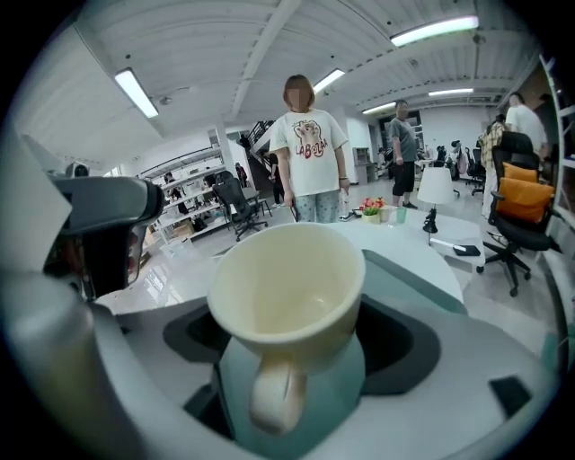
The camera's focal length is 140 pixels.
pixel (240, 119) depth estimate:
3.0 meters
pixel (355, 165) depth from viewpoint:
4.1 meters
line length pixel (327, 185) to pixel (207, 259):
2.1 meters
